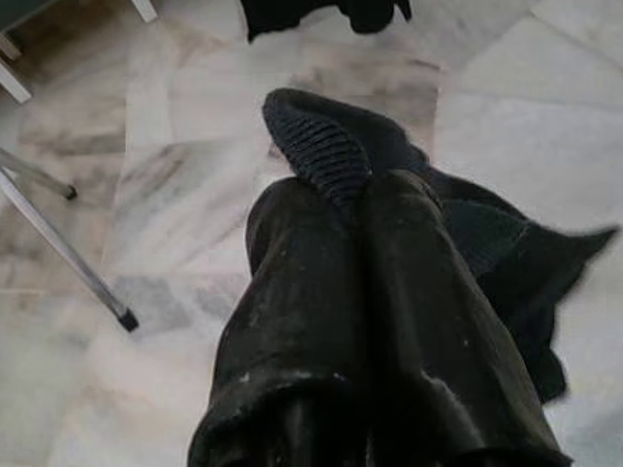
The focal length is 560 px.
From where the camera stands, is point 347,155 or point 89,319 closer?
point 347,155

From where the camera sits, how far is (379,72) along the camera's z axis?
1081mm

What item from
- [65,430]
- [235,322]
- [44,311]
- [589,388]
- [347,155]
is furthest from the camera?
[44,311]

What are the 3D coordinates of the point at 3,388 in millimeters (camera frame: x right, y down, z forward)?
(-529, 267, 948)

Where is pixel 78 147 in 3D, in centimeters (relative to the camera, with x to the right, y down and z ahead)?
(-53.3, -19.7, 125.8)

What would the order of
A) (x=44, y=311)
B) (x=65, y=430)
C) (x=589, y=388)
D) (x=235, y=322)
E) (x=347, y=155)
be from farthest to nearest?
(x=44, y=311) > (x=65, y=430) > (x=589, y=388) > (x=347, y=155) > (x=235, y=322)

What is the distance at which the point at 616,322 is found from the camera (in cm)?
72.7

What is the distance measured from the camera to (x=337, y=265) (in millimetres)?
67

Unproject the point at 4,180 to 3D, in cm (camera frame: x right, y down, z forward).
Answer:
(-45.1, -7.8, 80.7)

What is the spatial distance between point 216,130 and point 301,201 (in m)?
1.09

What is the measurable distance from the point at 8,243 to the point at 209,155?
46.7 centimetres

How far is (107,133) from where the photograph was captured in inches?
49.10

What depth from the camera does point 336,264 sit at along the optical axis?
67 millimetres

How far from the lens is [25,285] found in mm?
1066

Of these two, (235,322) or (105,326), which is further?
(105,326)

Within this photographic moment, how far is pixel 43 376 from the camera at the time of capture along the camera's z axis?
0.94 m

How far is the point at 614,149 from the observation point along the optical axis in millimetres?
853

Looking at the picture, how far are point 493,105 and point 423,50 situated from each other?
0.20 metres

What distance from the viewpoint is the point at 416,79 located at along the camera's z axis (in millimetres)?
1044

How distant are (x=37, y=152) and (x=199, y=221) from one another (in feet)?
1.80

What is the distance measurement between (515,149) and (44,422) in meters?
0.87

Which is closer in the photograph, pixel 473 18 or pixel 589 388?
pixel 589 388

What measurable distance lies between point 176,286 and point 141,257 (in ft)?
0.35
